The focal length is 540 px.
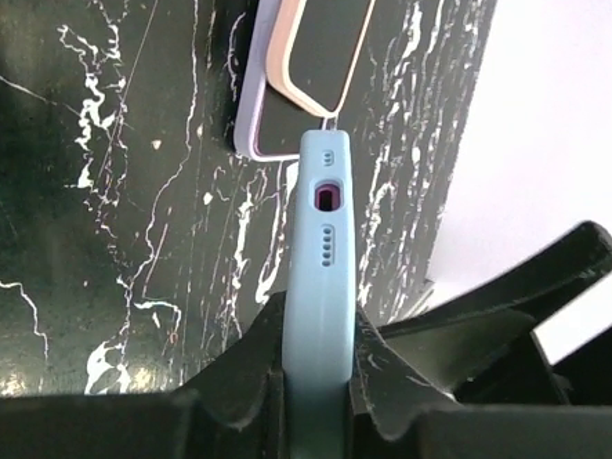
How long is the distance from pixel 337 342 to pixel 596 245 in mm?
147

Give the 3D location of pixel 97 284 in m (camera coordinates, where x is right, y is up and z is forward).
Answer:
(-0.086, -0.023, 0.224)

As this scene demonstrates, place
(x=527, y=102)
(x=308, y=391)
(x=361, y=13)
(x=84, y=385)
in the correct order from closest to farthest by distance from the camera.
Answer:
(x=308, y=391), (x=84, y=385), (x=361, y=13), (x=527, y=102)

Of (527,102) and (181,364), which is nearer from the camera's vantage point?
(181,364)

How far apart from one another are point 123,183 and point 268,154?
84 millimetres

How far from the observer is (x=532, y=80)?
0.691 m

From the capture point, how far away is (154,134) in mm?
226

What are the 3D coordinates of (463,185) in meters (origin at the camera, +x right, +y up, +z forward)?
(0.229, 0.063, 0.773)

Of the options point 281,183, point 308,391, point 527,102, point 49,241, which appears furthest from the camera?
point 527,102

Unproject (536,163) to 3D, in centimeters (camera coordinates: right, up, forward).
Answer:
(31.3, 8.9, 71.6)

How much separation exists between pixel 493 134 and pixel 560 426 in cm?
75.4

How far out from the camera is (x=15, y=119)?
172 mm

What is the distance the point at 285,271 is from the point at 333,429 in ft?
0.914

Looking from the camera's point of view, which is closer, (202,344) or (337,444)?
(337,444)

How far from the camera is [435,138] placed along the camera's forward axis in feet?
1.946

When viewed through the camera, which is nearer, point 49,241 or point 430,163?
point 49,241

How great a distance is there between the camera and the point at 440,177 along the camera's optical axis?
659mm

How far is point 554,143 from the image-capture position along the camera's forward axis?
2.292 feet

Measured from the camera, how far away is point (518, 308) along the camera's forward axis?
0.203 meters

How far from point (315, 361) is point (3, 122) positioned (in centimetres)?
13.3

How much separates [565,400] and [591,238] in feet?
0.208

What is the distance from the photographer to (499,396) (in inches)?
8.81

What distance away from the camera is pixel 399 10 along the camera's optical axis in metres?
0.399
